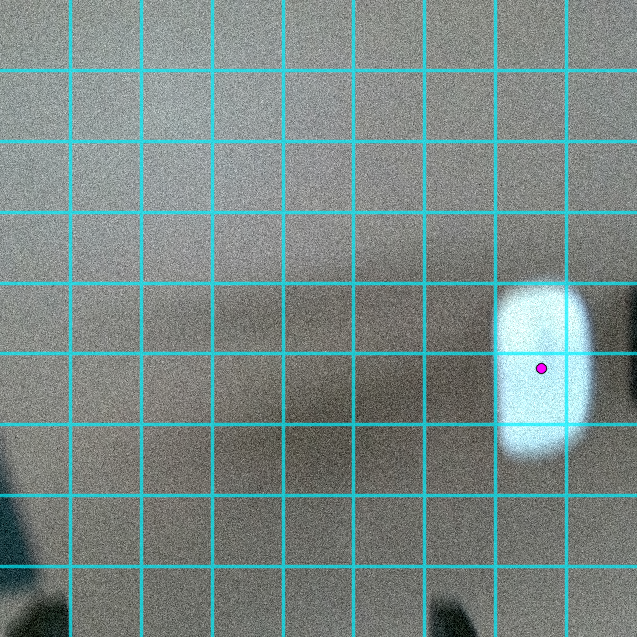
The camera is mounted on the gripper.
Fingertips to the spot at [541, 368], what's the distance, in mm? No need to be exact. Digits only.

303

